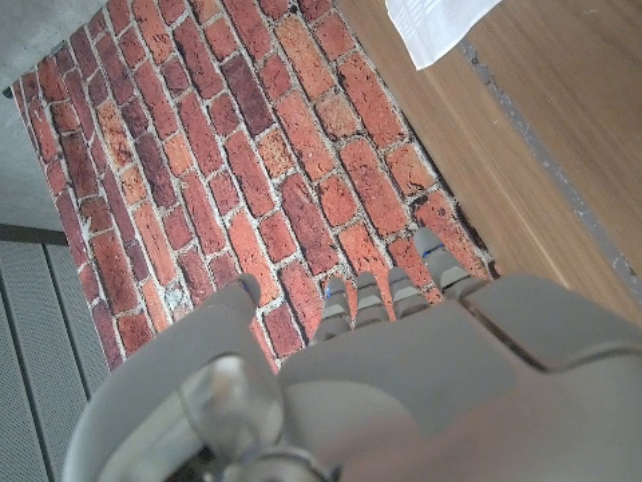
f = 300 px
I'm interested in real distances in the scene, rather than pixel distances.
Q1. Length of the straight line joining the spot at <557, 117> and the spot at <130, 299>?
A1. about 31.3 in

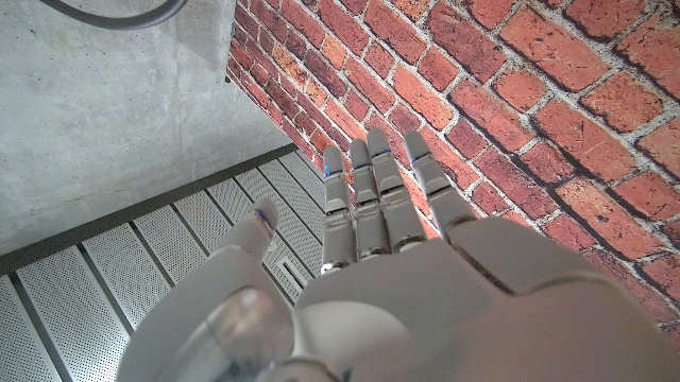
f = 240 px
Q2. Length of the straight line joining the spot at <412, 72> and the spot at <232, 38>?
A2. about 31.1 in

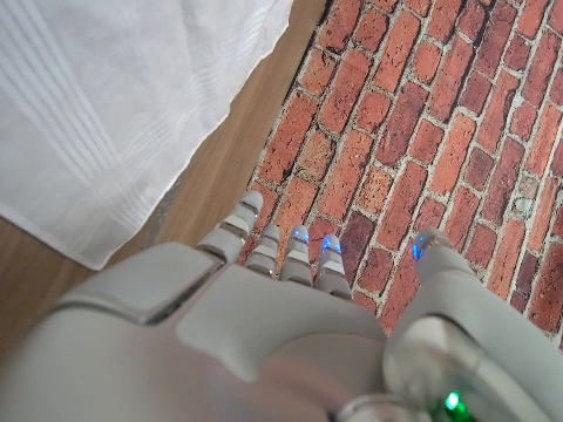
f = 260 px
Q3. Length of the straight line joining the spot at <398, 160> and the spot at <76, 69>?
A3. about 20.3 in

